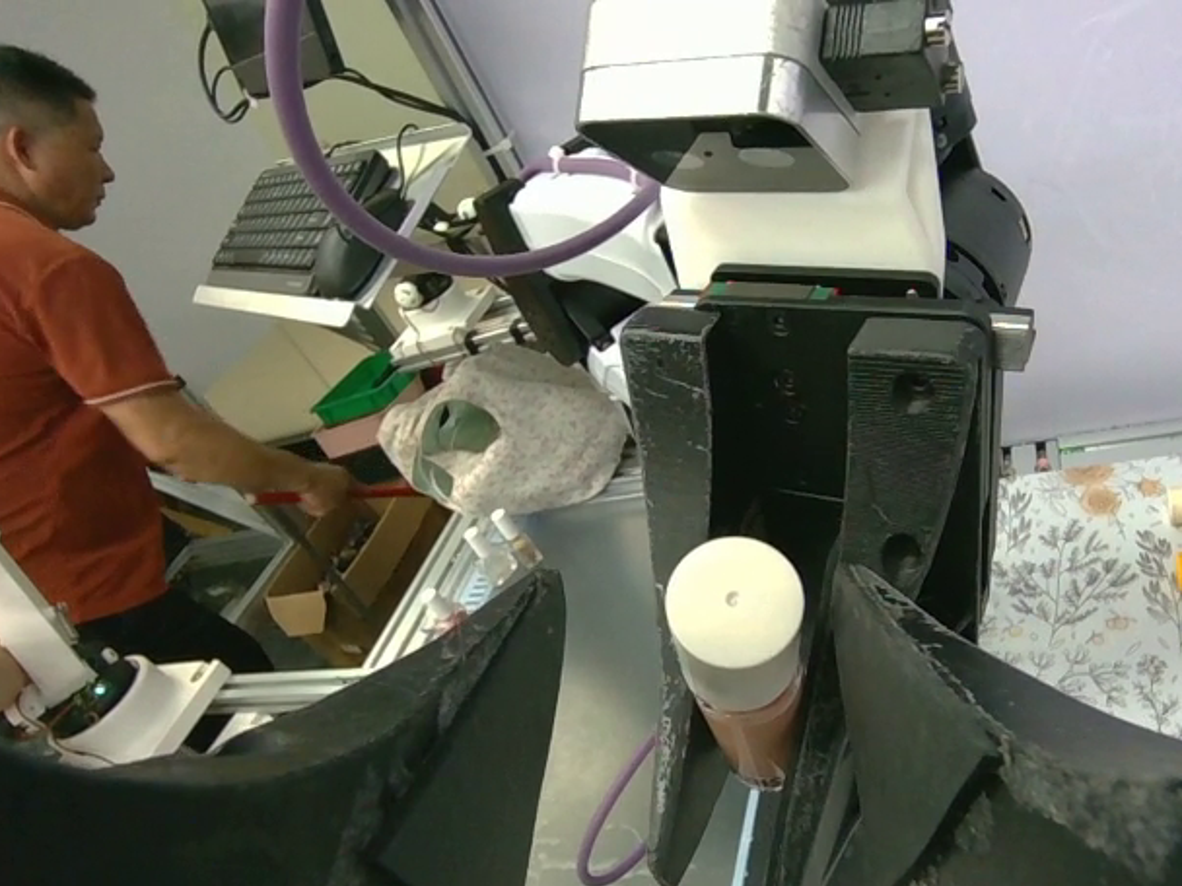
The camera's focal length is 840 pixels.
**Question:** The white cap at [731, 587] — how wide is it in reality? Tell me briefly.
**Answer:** About 0.022 m.

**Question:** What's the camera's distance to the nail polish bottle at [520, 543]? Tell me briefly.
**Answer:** Approximately 0.865 m.

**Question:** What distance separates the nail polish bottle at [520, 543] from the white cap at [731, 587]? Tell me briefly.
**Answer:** About 0.749 m, straight-line.

